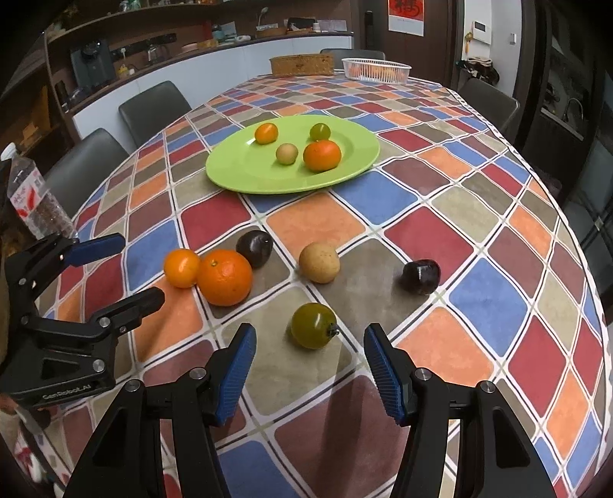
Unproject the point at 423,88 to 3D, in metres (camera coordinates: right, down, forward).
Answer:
(0.406, -0.628, 0.600)

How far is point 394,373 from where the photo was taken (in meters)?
0.079

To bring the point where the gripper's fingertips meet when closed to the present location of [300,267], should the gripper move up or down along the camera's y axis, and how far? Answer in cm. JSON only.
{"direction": "up", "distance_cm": 3.4}

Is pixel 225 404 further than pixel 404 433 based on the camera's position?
No

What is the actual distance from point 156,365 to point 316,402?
118mm

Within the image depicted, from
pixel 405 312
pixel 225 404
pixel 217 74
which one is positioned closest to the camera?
pixel 225 404

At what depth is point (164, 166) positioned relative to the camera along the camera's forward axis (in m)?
0.321

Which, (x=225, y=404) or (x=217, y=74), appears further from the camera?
(x=217, y=74)

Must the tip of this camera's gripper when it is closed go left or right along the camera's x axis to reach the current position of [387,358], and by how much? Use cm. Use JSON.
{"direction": "right", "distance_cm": 3.1}

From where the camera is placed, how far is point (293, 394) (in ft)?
0.409

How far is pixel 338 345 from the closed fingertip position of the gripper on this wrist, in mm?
25

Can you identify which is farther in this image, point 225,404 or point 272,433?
point 272,433

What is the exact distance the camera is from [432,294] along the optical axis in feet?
0.514

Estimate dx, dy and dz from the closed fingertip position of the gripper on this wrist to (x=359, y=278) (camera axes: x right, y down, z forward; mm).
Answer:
(34, -26, 40)

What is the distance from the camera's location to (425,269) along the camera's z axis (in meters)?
0.145

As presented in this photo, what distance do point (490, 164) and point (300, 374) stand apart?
398 mm

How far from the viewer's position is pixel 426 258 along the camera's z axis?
17.6 centimetres

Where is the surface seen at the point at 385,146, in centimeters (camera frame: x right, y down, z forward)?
(10.5, -16.3, 28.9)

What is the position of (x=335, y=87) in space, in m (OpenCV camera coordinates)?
(0.072, -0.505, 0.538)

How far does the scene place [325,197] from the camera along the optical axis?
0.225 meters

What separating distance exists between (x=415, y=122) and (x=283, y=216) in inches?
13.92

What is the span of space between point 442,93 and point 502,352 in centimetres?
87.6

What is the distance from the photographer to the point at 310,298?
162mm

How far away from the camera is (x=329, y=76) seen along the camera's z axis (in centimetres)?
69.9

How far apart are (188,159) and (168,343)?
0.301m

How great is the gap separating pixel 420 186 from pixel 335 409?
23.0 cm

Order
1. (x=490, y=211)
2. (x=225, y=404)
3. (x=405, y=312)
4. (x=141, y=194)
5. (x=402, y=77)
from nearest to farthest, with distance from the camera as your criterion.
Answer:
(x=225, y=404) < (x=405, y=312) < (x=490, y=211) < (x=141, y=194) < (x=402, y=77)
